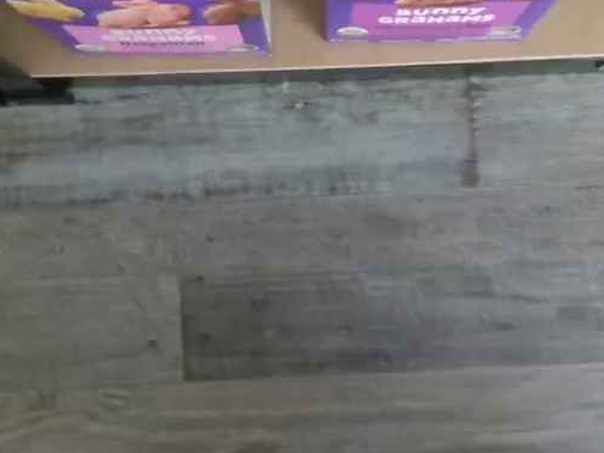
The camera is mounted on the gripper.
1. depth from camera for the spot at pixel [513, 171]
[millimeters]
It's about 573 mm away.
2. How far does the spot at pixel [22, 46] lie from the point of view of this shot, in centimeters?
The depth is 51.6 cm.
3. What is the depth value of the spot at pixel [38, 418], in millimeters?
I'd estimate 575 mm.
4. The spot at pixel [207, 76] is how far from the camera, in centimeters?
Roughly 58.6 cm.
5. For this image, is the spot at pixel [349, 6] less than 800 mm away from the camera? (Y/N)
Y
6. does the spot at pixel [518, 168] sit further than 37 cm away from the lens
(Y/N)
Y
